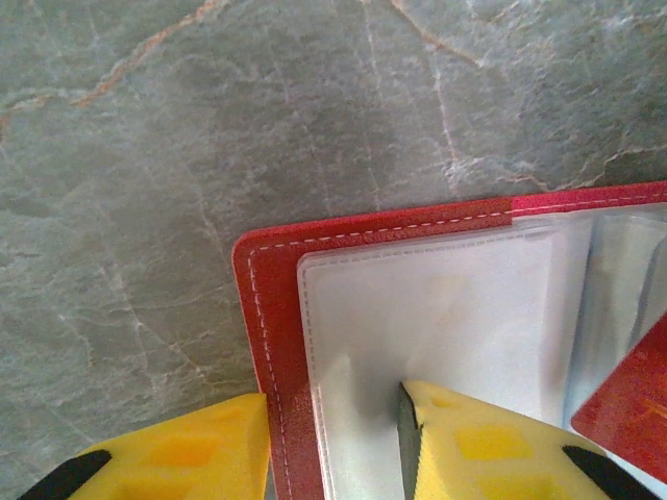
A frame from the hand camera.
viewer distance to the grey veined stone table at 208,156	76 mm
farther item, the surface at 291,480 vs the surface at 196,414	the surface at 291,480
the surface at 28,83 vs the surface at 299,429 nearer	the surface at 28,83
the surface at 233,85 observed depth	73 mm
viewer distance to the surface at 174,404	95 mm
measured depth of the surface at 557,68	78 mm
